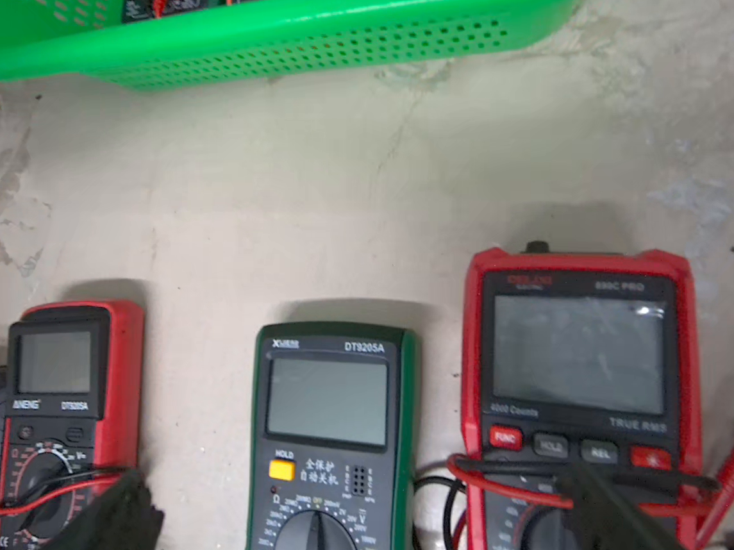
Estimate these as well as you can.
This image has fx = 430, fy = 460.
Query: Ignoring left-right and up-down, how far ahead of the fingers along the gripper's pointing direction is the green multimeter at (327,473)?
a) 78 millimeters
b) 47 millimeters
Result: a) 78 millimeters
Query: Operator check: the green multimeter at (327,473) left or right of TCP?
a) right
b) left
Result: b) left
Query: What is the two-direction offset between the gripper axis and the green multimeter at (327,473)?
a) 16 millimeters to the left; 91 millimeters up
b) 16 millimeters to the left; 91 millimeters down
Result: b) 16 millimeters to the left; 91 millimeters down
